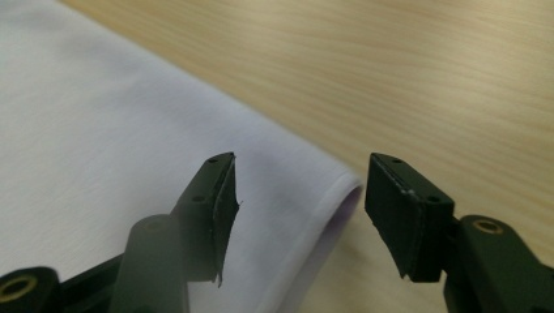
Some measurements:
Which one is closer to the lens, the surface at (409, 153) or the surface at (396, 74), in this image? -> the surface at (409, 153)
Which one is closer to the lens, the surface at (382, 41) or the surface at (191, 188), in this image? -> the surface at (191, 188)
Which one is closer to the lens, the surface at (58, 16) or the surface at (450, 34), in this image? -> the surface at (450, 34)
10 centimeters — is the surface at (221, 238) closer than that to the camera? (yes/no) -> yes
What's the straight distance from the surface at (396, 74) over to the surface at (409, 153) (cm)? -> 5.8 centimeters
